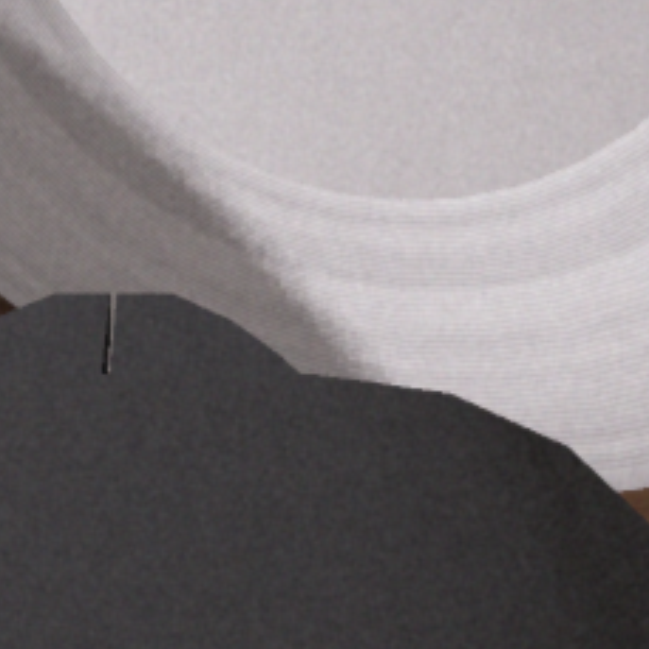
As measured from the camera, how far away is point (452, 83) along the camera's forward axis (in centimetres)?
14.0

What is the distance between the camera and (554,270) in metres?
0.145

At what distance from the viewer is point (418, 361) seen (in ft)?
0.514

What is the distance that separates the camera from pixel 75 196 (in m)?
0.162

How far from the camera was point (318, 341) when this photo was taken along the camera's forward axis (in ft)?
0.528

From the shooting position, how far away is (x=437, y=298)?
15.3cm
